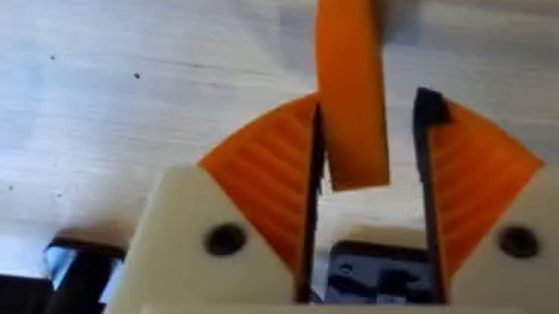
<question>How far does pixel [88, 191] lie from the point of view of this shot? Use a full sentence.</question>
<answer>The z-distance from the camera to pixel [88, 191] is 32.6 cm.</answer>
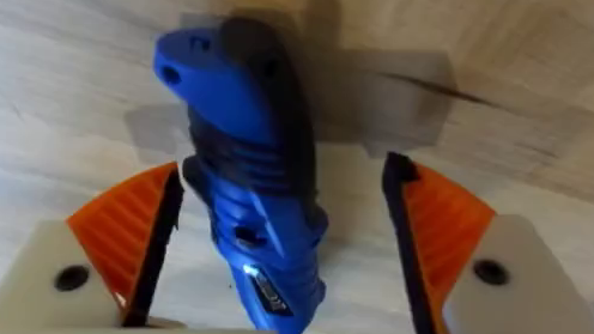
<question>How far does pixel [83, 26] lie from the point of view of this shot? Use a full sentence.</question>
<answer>The z-distance from the camera to pixel [83, 26] is 18.2 cm.</answer>
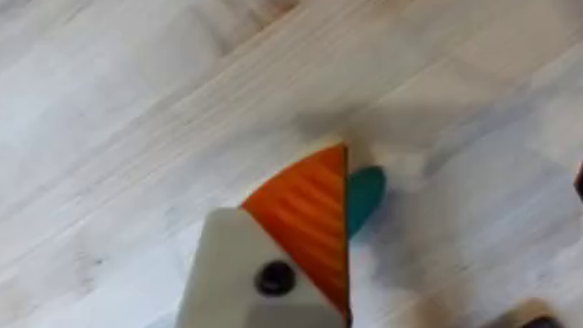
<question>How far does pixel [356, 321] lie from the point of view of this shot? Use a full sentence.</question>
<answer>The z-distance from the camera to pixel [356, 321] is 37.0 cm.</answer>
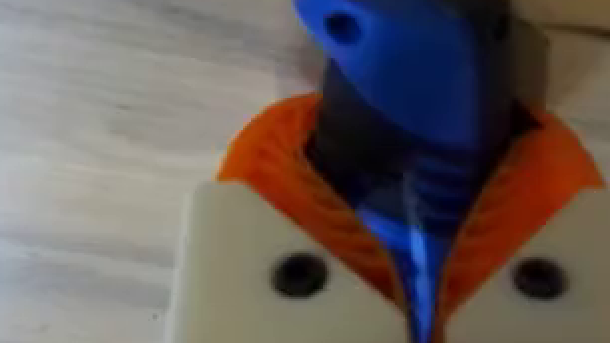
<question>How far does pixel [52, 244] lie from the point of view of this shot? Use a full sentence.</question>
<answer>The z-distance from the camera to pixel [52, 244] is 26.7 cm.</answer>
